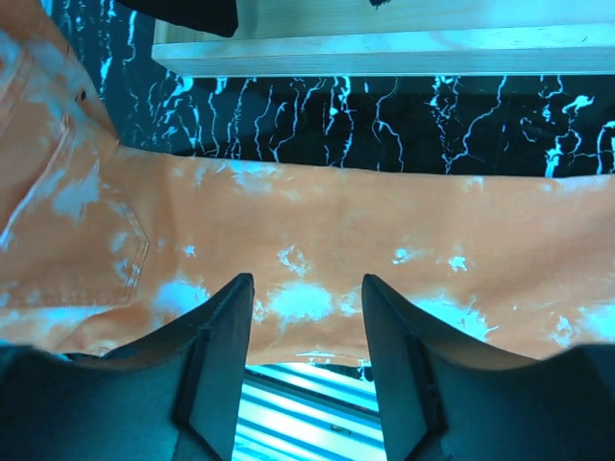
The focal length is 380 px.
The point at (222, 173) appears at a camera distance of 39.2 cm.
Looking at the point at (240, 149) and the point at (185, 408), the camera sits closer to the point at (185, 408).
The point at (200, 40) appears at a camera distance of 40.5 cm.
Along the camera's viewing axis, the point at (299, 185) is 37.4 cm out.
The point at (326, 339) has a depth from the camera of 37.0 cm.
